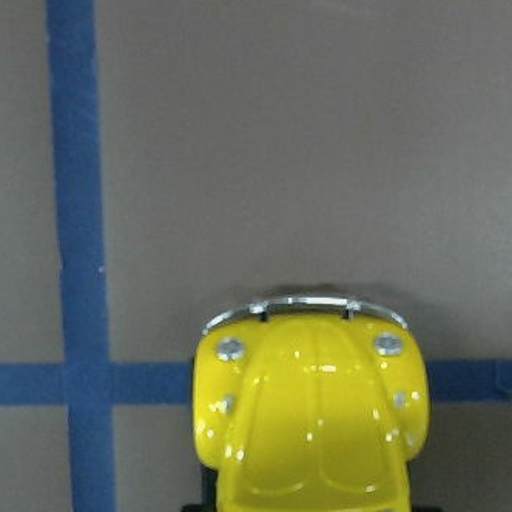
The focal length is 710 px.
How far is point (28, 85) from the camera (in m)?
0.153
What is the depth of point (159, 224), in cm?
15.9
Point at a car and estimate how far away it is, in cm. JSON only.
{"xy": [310, 397], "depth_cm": 13.7}
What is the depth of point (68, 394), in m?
0.166
